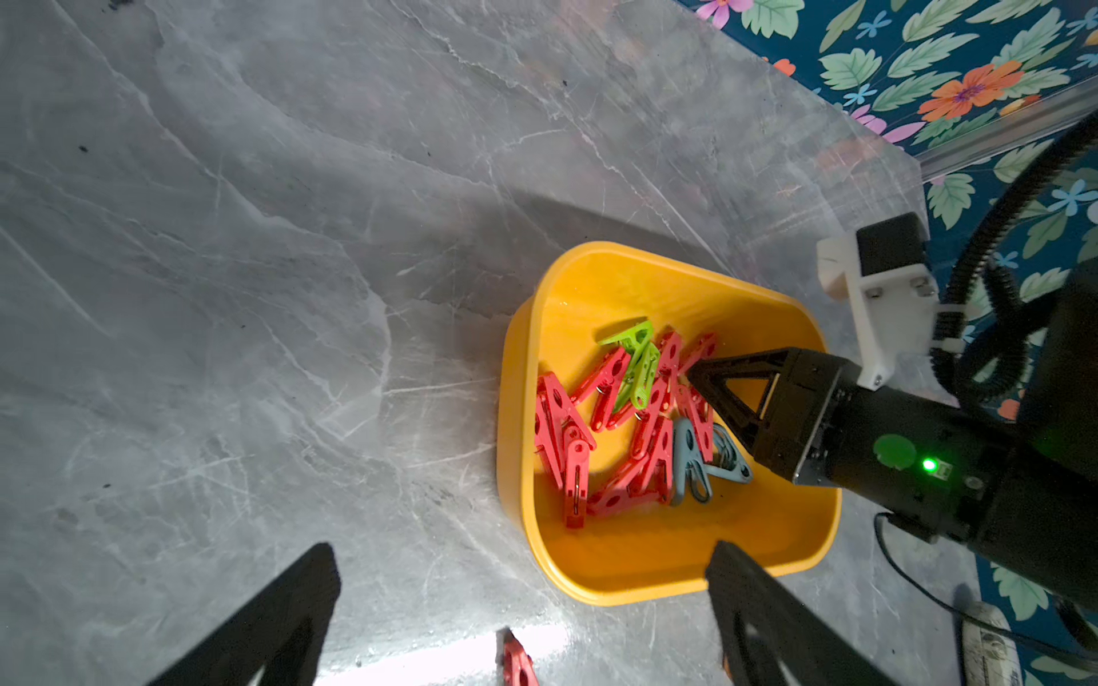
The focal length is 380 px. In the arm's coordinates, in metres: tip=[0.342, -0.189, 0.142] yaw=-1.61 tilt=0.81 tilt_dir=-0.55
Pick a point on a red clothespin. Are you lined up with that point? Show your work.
Red clothespin: at (577, 451)
Where the gripper would land if lowered straight down: (425, 493)
Gap right in the image ≈ 0.085 m
Gap up in the image ≈ 0.018 m
Image right, in the arm's axes = (cos(yaw), sin(yaw)) = (cos(-1.61), sin(-1.61)) = (-0.039, -0.999)
Image up, in the arm's axes = (-sin(yaw), cos(yaw)) = (0.999, -0.039)
Move = gap right * image right + gap up * image up = 0.085 * (-0.039, -0.999) + 0.018 * (0.999, -0.039) = (0.015, -0.086) m
New position = tip + move = (0.342, -0.189) + (0.015, -0.086) = (0.357, -0.275) m
Length of the move = sqrt(0.015^2 + (-0.086)^2) = 0.087 m
Lined up (within 0.02 m)? 0.087 >= 0.02, so no
